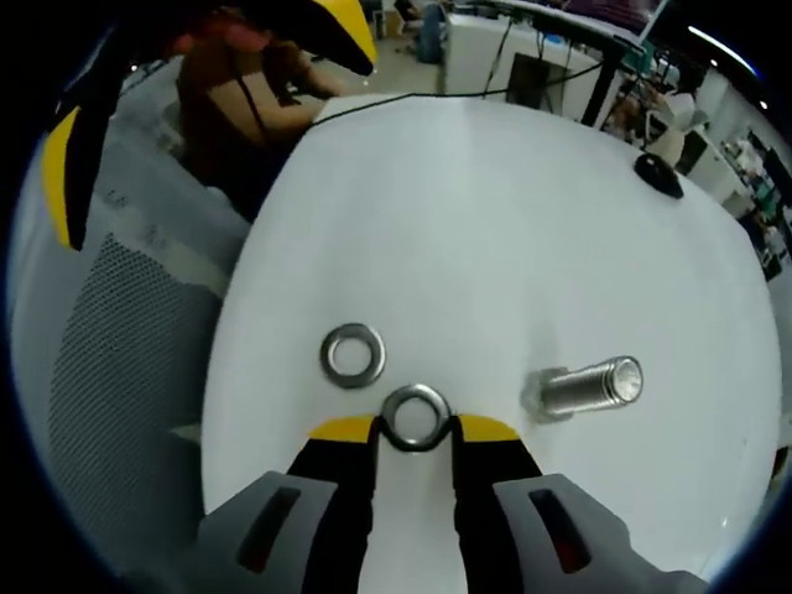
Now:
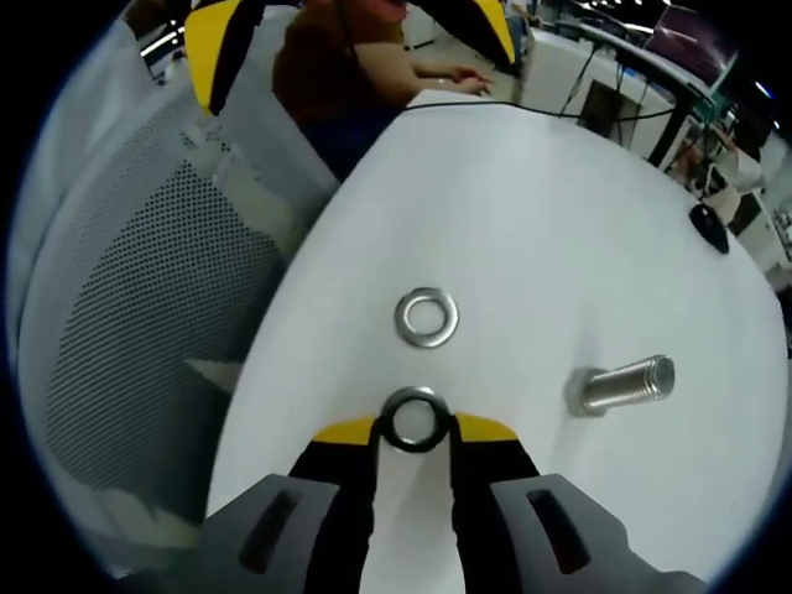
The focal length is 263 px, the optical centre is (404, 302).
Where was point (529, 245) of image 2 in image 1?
[454, 249]
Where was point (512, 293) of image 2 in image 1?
[443, 308]
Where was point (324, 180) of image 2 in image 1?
[234, 224]
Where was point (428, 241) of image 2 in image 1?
[344, 270]
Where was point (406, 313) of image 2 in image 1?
[331, 354]
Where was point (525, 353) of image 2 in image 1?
[468, 370]
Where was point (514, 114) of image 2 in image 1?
[427, 105]
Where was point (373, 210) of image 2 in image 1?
[285, 247]
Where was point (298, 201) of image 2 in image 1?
[214, 252]
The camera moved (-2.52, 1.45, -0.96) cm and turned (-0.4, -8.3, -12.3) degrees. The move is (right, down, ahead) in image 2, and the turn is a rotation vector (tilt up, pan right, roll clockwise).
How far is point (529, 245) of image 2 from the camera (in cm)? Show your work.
Same point in image 1: (454, 249)
Lens distortion: too large to triangulate
Estimated depth ≈ 16.7 cm
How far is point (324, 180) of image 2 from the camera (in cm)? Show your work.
Same point in image 1: (234, 224)
Lens distortion: too large to triangulate
Estimated depth ≈ 19.7 cm
